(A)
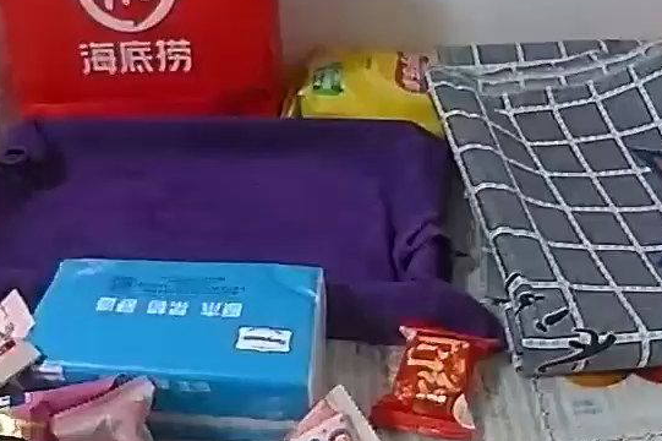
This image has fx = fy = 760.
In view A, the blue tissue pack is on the left.
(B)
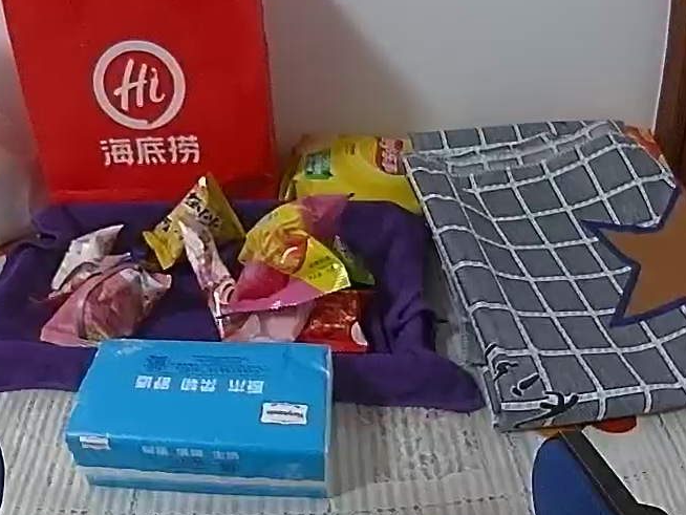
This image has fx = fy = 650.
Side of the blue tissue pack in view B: left.
